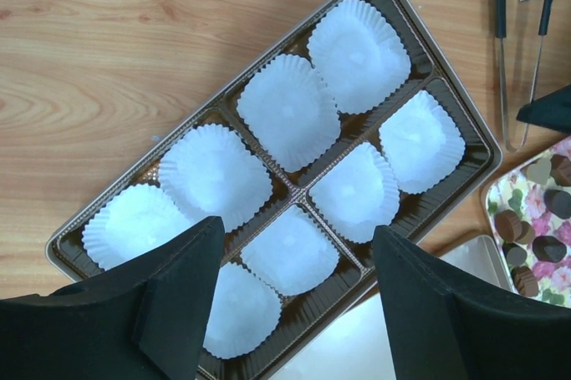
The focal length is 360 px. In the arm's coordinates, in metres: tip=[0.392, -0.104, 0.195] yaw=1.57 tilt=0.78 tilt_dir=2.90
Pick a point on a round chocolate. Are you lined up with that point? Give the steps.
Round chocolate: pixel (559, 202)
Where the gripper would land if lowered straight down: (255, 181)
Error right in the image ≈ 0.328 m
Error up in the image ≈ -0.026 m
Image right, in the arm's axes = (cos(yaw), sin(yaw)) = (cos(1.57), sin(1.57)) = (0.001, 1.000)
Image up, in the arm's axes = (-sin(yaw), cos(yaw)) = (-1.000, 0.001)
Move = error right × image right + error up × image up = 0.328 × (0.001, 1.000) + (-0.026) × (-1.000, 0.001) = (0.026, 0.328) m
Target = tip + move = (0.392, -0.104) + (0.026, 0.328) = (0.418, 0.224) m
Length of the move = √(0.026² + 0.328²) = 0.329 m
Lined up (within 0.02 m)? 0.329 ≥ 0.02, so no
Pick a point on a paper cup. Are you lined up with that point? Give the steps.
Paper cup: pixel (359, 58)
Where the gripper would land if lowered straight down: (255, 181)
Error right in the image ≈ 0.092 m
Error up in the image ≈ 0.109 m
Image right, in the arm's axes = (cos(yaw), sin(yaw)) = (cos(1.57), sin(1.57)) = (0.001, 1.000)
Image up, in the arm's axes = (-sin(yaw), cos(yaw)) = (-1.000, 0.001)
Move = error right × image right + error up × image up = 0.092 × (0.001, 1.000) + 0.109 × (-1.000, 0.001) = (-0.109, 0.092) m
Target = tip + move = (0.392, -0.104) + (-0.109, 0.092) = (0.283, -0.012) m
Length of the move = √((-0.109)² + 0.092²) = 0.143 m
Lined up (within 0.02 m)? 0.143 ≥ 0.02, so no
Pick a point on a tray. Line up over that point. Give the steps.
Tray: pixel (311, 309)
Where the gripper would land if lowered straight down: (255, 181)
Error right in the image ≈ 0.049 m
Error up in the image ≈ -0.115 m
Image right, in the arm's axes = (cos(yaw), sin(yaw)) = (cos(1.57), sin(1.57)) = (0.001, 1.000)
Image up, in the arm's axes = (-sin(yaw), cos(yaw)) = (-1.000, 0.001)
Move = error right × image right + error up × image up = 0.049 × (0.001, 1.000) + (-0.115) × (-1.000, 0.001) = (0.115, 0.049) m
Target = tip + move = (0.392, -0.104) + (0.115, 0.049) = (0.507, -0.055) m
Length of the move = √(0.115² + 0.049²) = 0.125 m
Lined up already (within 0.02 m)? 0.125 ≥ 0.02, so no
